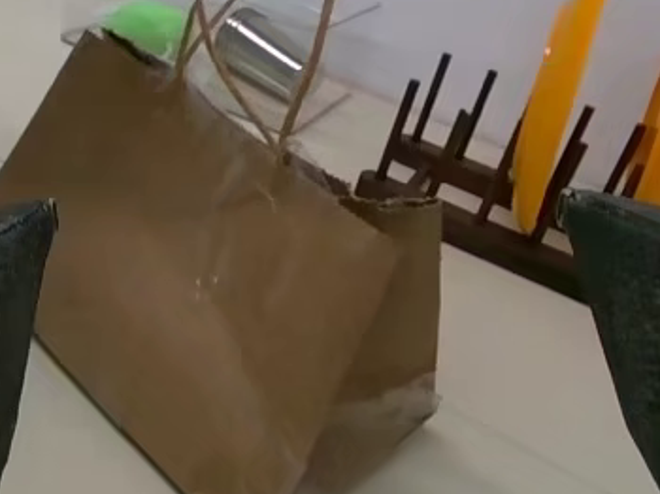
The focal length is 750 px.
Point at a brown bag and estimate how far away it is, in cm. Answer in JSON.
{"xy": [244, 312], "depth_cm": 26.3}
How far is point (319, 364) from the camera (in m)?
0.240
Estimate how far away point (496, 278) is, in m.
0.479
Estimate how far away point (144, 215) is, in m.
0.299
